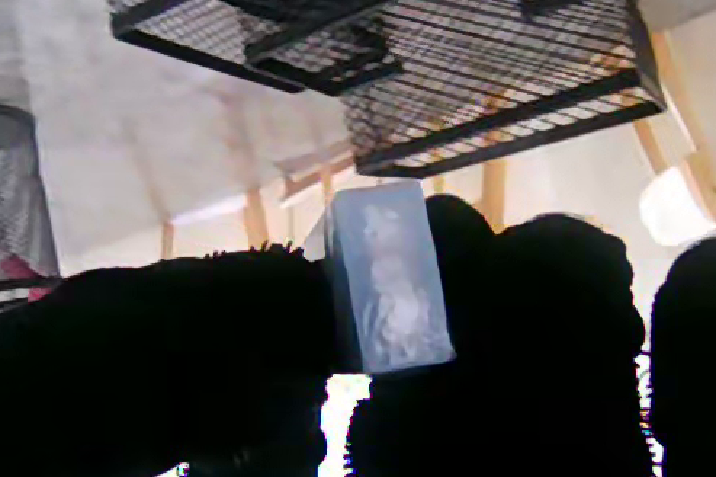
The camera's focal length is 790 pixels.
Edge to edge, the small pale blue eraser at (x=378, y=236) spans 1.2 centimeters.
In camera coordinates, the small pale blue eraser at (x=378, y=236) has a depth of 9.3 centimeters.
The longest measurement of the small pale blue eraser at (x=378, y=236) is around 2.2 centimeters.
